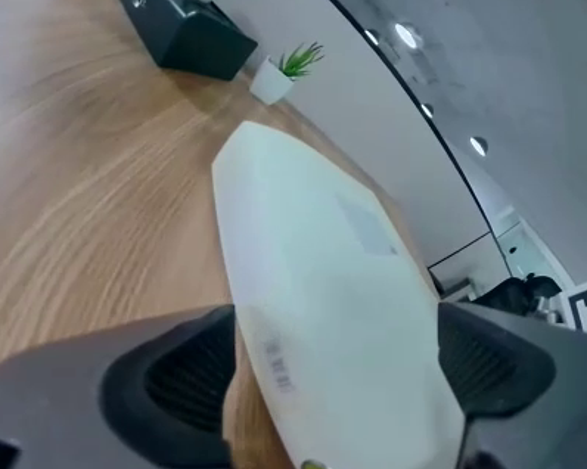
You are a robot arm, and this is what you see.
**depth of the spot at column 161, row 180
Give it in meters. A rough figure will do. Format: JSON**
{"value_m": 0.16}

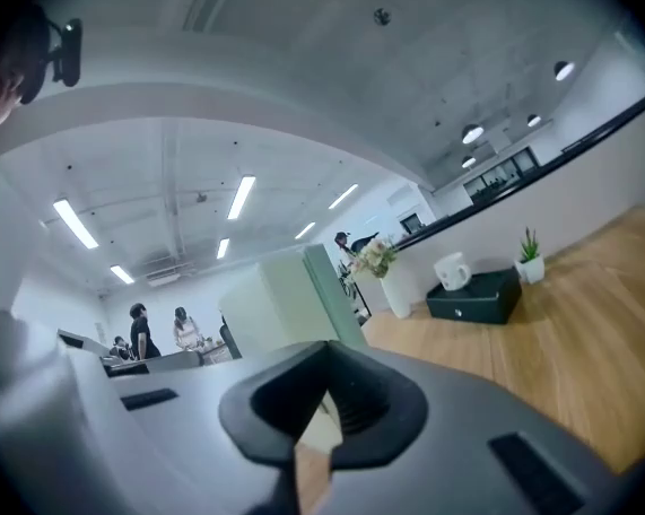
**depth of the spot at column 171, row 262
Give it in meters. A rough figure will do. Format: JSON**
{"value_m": 4.20}

